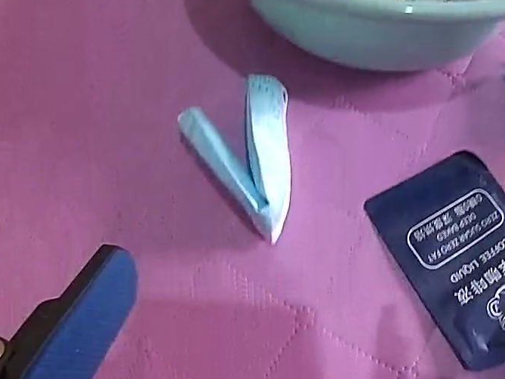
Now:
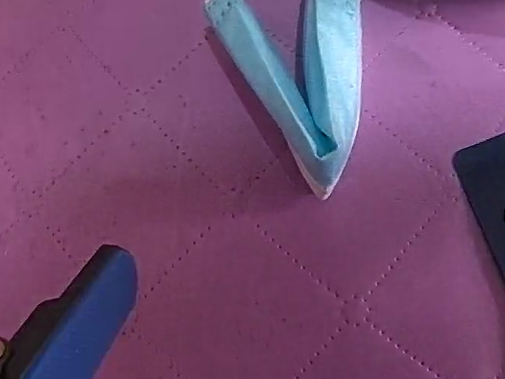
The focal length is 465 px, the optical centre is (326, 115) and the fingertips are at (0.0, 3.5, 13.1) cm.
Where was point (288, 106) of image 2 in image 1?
[240, 186]
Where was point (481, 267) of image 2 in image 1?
[395, 278]
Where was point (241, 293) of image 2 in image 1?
[224, 313]
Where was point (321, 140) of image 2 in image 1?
[265, 205]
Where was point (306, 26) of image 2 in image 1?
[248, 127]
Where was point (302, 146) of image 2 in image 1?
[253, 210]
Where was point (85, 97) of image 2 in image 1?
[100, 194]
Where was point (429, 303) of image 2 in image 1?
[360, 307]
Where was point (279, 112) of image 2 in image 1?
[235, 190]
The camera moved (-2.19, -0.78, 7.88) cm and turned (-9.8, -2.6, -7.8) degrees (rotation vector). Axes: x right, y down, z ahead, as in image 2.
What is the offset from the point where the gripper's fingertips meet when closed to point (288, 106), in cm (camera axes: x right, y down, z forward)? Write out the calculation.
In image 1: (240, 186)
Lens distortion: too large to triangulate
Estimated depth ≈ 14.3 cm
Right of the camera = (x − centre x) × depth / focal length = (288 − 326) × 14.3 / 465 = -1.2 cm
Down from the camera = (y − centre y) × depth / focal length = (106 − 115) × 14.3 / 465 = -0.3 cm
Offset = (right, down, depth) − fingertips = (-1.2, -0.3, 14.3) − (0.0, 3.5, 13.1) = (-1.2, -3.8, 1.2) cm
Between the fingers? no
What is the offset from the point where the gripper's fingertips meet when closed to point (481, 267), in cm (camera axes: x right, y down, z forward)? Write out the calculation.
In image 1: (395, 278)
Lens distortion: too large to triangulate
Estimated depth ≈ 16.3 cm
Right of the camera ≈ 5.9 cm
Down from the camera ≈ 5.8 cm
Offset = (right, down, depth) − fingertips = (5.9, 5.8, 16.3) − (0.0, 3.5, 13.1) = (5.9, 2.3, 3.2) cm
Between the fingers? no
